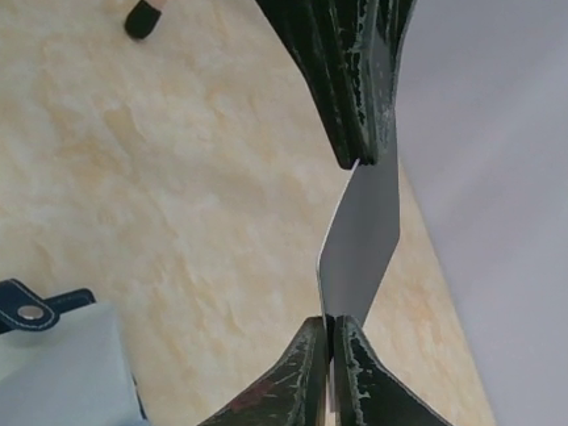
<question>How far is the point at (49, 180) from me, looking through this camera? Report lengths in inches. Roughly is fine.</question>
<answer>13</answer>
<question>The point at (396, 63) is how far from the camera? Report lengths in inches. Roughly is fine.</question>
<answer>7</answer>
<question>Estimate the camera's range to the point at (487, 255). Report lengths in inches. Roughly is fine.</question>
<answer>27</answer>
